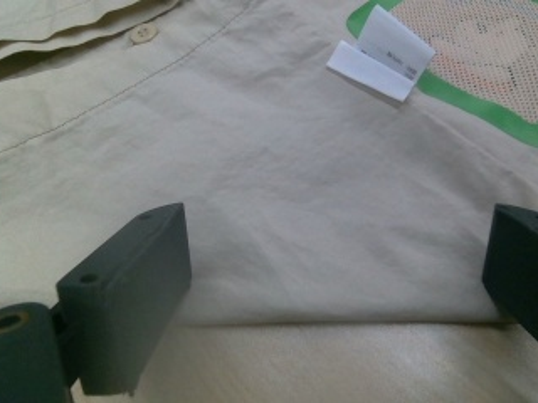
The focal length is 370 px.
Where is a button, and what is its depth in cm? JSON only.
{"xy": [145, 32], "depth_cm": 14.5}
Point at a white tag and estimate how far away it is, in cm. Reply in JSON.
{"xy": [394, 56], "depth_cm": 12.0}
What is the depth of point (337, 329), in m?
0.083
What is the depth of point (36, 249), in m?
0.090
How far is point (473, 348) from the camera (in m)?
0.080
